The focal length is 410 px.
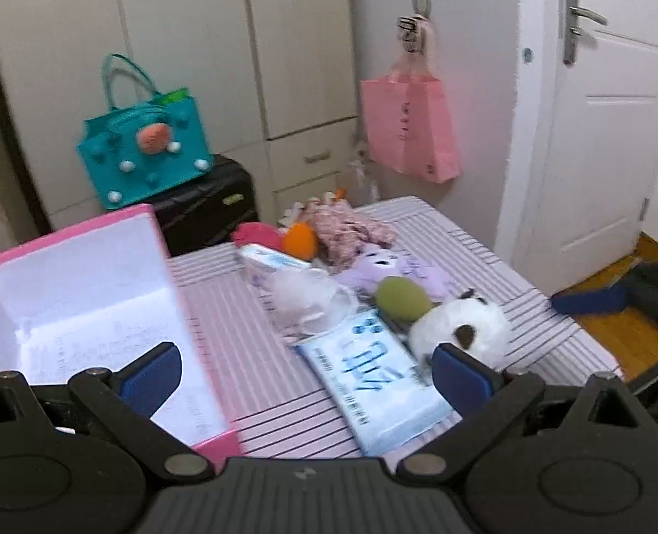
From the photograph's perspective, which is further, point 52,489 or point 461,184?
point 461,184

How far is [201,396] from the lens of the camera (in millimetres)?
313

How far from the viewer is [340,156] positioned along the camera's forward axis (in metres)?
1.364

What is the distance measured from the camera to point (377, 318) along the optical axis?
354mm

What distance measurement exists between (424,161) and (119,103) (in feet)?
2.585

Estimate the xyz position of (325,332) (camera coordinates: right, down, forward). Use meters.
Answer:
(-0.002, 0.055, 0.344)

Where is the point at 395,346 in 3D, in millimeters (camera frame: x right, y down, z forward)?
(54, 65, 325)

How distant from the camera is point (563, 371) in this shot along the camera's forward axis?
314mm

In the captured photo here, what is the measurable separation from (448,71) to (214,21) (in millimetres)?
616

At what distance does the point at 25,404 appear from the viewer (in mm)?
65

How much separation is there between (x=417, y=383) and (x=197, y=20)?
1008 mm

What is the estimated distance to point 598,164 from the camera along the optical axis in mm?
980

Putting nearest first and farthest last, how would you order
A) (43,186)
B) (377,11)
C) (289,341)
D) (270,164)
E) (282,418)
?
(282,418)
(289,341)
(43,186)
(377,11)
(270,164)

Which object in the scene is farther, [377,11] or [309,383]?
[377,11]

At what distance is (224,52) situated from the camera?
96.1 cm

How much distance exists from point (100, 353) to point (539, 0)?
960mm

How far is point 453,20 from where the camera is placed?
31.11 inches

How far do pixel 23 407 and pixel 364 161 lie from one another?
4.269 feet

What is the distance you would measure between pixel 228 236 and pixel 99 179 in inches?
14.14

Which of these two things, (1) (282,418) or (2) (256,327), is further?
(2) (256,327)

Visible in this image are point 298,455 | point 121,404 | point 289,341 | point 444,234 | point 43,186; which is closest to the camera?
point 121,404

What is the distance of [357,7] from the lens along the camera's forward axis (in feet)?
3.564

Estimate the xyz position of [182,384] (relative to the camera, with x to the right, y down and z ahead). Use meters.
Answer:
(-0.124, 0.102, 0.322)
